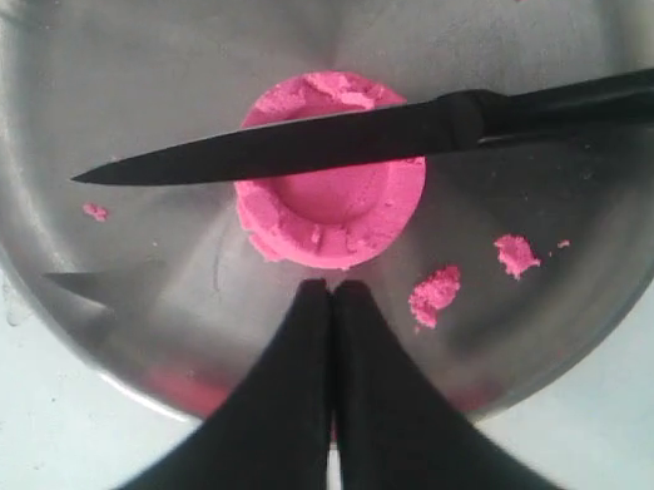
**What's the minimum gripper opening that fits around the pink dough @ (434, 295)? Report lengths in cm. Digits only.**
1.1

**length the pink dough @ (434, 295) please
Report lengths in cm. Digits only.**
2.1

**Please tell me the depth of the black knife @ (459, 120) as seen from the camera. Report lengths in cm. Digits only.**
17.4

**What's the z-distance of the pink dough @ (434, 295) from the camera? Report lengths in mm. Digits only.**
211

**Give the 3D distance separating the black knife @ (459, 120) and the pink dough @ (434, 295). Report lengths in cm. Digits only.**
6.8

